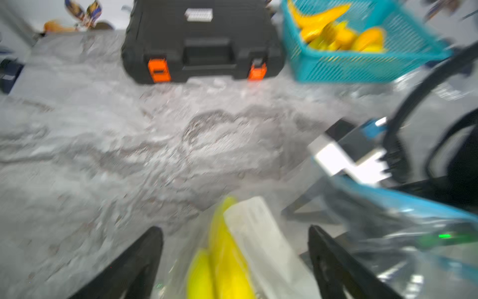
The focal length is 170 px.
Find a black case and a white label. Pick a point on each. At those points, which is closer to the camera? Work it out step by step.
Black case: at (233, 42), depth ≈ 38.1 cm
White label: at (196, 15), depth ≈ 42.2 cm
Depths: 38.1 < 42.2
Answer: black case
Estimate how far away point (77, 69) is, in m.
0.416
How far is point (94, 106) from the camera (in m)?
0.368
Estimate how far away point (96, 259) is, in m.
0.245
